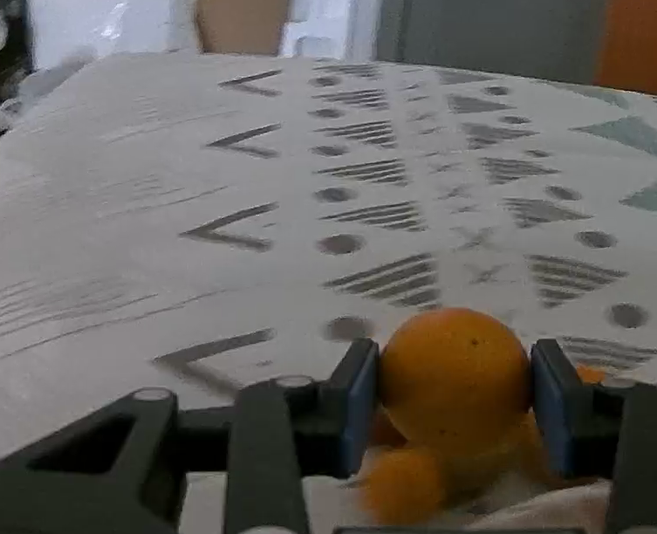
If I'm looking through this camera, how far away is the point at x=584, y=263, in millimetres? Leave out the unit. 296
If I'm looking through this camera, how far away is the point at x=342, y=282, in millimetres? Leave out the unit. 281
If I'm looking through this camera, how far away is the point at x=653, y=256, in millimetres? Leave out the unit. 302
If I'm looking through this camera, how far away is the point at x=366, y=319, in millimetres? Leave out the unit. 267
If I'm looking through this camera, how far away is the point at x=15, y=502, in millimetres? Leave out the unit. 69
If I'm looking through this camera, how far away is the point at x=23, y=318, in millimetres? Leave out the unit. 253
